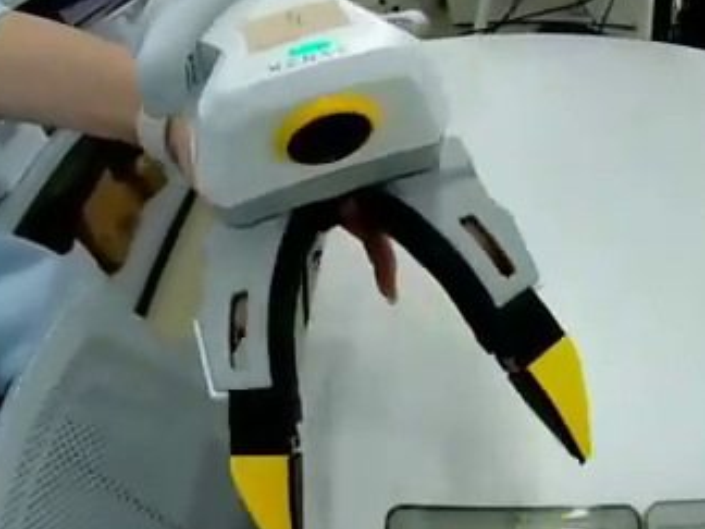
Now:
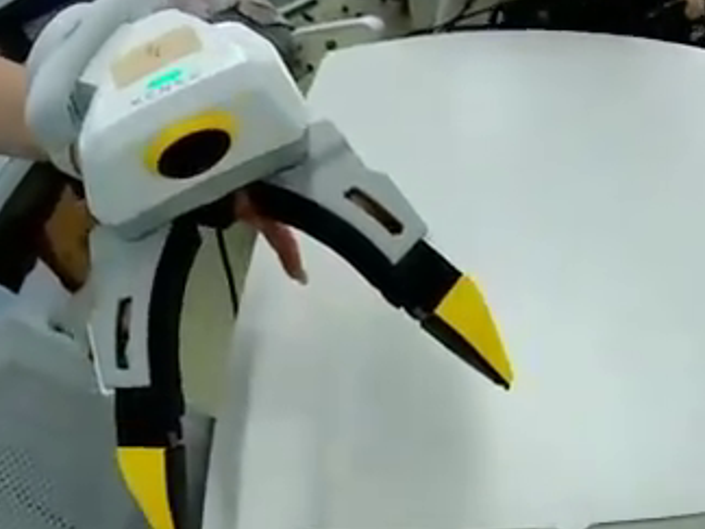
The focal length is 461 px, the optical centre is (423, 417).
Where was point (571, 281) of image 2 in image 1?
[631, 284]
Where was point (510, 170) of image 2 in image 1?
[571, 175]
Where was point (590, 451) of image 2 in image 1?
[649, 440]
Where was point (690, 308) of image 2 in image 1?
out of view
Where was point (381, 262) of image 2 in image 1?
moved
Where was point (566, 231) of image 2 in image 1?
[626, 236]
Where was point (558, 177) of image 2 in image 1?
[616, 184]
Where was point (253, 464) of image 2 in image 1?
[332, 442]
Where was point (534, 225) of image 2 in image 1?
[596, 229]
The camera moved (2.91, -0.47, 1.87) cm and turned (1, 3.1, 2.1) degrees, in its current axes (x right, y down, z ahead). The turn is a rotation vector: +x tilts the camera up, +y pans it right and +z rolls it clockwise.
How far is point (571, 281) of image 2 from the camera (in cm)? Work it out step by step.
Same point in image 1: (631, 284)
Lens distortion: too large to triangulate
Estimated depth ≈ 27.0 cm
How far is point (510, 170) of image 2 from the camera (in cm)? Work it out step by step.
Same point in image 1: (571, 175)
Lens distortion: too large to triangulate
Estimated depth ≈ 31.9 cm
